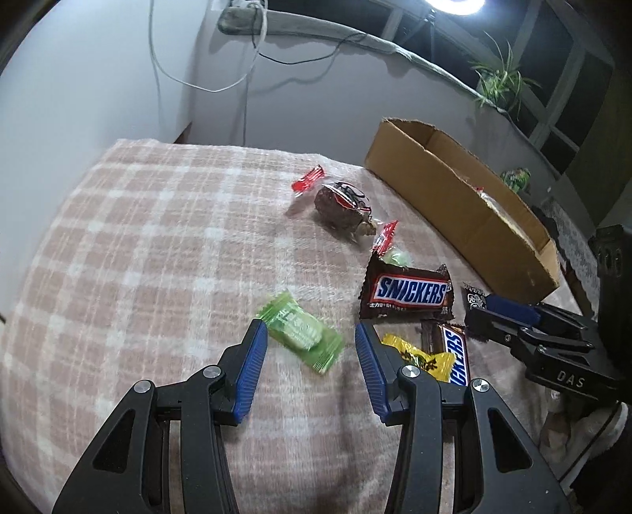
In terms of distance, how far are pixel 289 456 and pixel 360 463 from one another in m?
0.04

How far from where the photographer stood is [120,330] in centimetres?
9.5

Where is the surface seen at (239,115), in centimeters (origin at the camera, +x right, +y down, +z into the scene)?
(-18.9, -38.5, 52.9)

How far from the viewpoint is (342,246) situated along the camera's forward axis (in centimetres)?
17.6

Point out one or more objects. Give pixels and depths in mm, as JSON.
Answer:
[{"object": "green wrapped candy", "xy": [300, 336], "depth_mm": 122}]

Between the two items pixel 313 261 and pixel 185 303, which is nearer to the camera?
pixel 185 303

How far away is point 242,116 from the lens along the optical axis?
534mm

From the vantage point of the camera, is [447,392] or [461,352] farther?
[461,352]

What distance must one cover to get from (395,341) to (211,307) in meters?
0.11

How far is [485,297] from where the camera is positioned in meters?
0.18

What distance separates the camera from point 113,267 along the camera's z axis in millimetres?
114

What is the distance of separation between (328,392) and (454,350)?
7.7 cm

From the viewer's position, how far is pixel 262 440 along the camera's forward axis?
0.09 m

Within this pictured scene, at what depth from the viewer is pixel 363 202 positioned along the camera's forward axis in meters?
0.17

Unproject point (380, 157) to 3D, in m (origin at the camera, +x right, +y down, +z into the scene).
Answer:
(0.076, -0.115, 0.240)

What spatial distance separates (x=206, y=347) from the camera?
10.7 centimetres

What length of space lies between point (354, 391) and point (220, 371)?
0.246ft

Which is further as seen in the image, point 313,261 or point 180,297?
point 313,261
